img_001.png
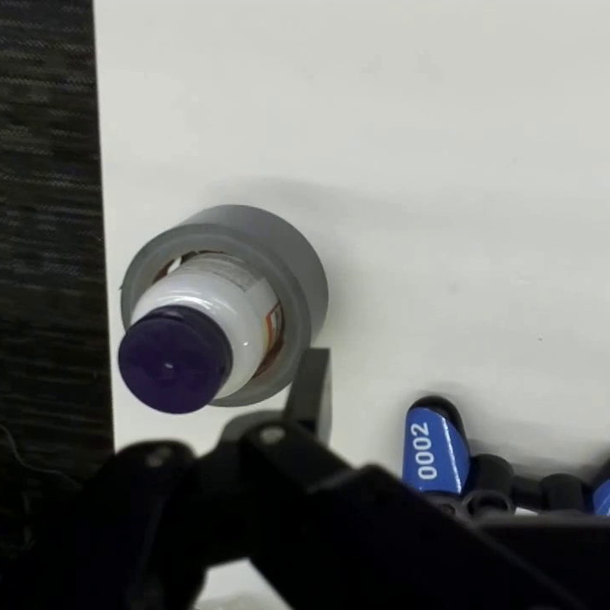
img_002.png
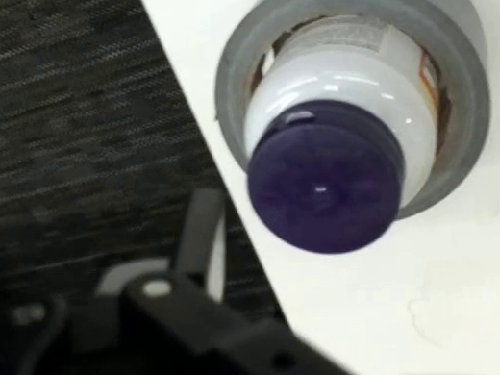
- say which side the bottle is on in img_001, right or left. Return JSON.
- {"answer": "left"}
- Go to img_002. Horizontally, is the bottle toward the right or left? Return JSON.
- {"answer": "right"}
